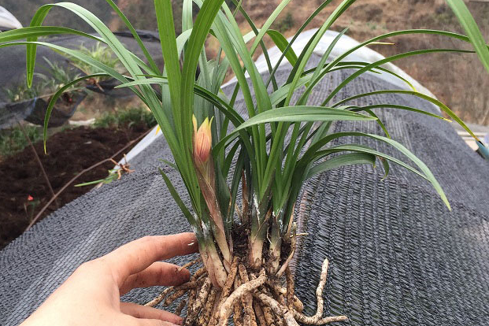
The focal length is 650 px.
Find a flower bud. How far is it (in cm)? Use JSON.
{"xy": [202, 141], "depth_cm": 56.7}
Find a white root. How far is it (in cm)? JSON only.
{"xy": [226, 316], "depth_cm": 56.9}
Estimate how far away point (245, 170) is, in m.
0.667
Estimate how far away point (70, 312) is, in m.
0.550
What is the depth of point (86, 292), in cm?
56.4
